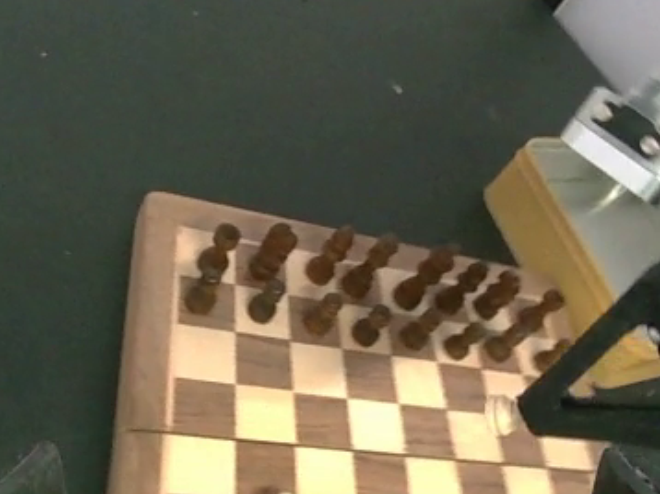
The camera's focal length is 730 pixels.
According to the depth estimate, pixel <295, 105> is 543 millimetres from the camera.
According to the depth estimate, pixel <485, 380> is 429 millimetres from the camera.
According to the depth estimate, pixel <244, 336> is 377 millimetres from the camera.
